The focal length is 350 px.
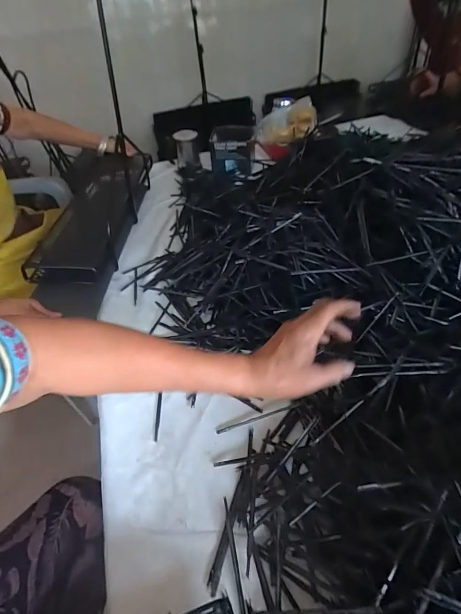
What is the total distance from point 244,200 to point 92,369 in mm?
701

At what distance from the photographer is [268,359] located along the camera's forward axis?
36.5 cm

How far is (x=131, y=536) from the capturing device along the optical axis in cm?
42.1

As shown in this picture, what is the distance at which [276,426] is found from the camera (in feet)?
1.680

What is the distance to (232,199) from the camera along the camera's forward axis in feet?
3.095

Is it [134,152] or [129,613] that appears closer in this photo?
[129,613]

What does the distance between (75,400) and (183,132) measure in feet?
3.208

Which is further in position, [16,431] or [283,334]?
[16,431]

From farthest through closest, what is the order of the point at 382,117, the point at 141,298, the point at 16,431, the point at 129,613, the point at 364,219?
the point at 382,117
the point at 16,431
the point at 141,298
the point at 364,219
the point at 129,613

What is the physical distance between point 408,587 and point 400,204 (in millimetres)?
521

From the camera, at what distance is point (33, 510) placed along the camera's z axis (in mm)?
445

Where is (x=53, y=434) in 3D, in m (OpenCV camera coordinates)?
(-0.567, 0.408, 1.119)

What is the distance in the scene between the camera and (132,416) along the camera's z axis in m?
0.541

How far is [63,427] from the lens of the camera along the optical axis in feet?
3.702

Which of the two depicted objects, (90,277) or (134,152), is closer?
(90,277)

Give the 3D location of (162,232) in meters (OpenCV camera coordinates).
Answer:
(-0.184, -0.202, 0.943)

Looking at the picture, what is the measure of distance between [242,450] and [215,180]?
0.783m

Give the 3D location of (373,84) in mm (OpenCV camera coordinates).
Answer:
(941, -1462, 2298)

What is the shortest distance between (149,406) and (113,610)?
0.245 metres

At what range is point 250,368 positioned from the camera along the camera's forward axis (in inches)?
14.27

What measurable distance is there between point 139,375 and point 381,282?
0.473 m

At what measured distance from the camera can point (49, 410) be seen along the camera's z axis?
1128mm

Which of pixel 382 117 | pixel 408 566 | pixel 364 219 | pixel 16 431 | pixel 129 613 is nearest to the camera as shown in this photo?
pixel 408 566
